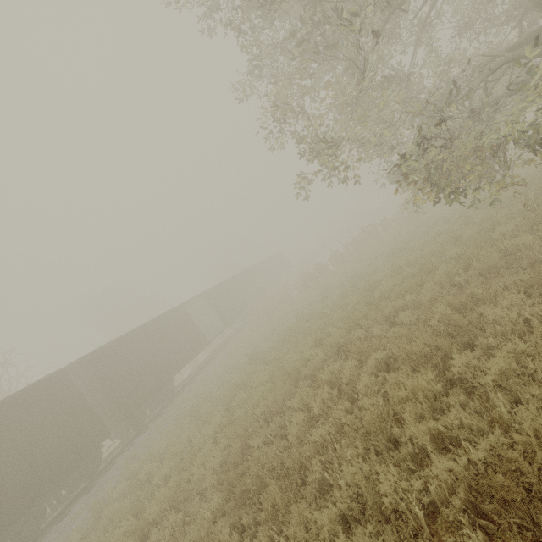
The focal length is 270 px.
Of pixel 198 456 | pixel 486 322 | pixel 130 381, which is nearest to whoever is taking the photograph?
pixel 486 322

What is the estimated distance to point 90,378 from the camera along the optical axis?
13.2 meters

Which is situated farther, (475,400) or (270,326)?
(270,326)

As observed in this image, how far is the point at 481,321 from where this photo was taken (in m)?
5.23

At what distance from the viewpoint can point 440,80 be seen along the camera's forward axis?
9.91 m

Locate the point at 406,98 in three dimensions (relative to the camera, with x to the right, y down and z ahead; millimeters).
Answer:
(4773, -6051, 9516)

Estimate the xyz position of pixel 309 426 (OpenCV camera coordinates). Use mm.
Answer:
(840, 3387, 5906)

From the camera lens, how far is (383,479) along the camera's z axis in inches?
131

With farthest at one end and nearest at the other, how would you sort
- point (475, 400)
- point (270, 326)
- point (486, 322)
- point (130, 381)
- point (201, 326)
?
point (201, 326), point (270, 326), point (130, 381), point (486, 322), point (475, 400)

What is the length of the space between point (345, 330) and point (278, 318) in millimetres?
9823

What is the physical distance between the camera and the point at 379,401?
4.82 m

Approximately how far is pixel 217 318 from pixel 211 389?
15833mm

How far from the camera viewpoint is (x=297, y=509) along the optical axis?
12.9 ft

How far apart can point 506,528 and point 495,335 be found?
9.81 feet

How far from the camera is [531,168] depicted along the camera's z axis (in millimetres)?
10930

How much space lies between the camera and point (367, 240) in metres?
22.0

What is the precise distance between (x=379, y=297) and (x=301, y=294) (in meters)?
13.0

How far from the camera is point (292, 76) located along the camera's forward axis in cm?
760

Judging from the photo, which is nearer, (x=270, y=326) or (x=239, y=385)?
(x=239, y=385)

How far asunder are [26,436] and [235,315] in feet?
53.5

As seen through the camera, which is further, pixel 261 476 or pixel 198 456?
pixel 198 456

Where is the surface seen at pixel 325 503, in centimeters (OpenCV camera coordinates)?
(78, 332, 387)

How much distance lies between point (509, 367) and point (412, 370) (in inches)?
74.4
